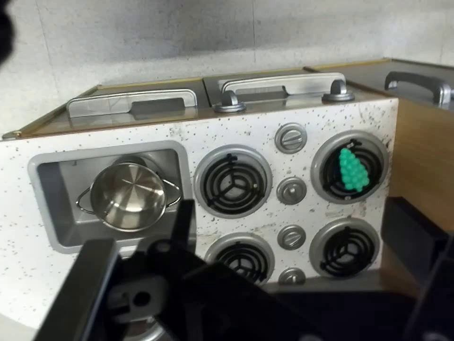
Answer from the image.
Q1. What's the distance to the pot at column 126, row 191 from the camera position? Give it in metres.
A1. Approx. 0.599 m

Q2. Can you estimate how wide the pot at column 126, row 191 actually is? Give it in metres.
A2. Approx. 0.128 m

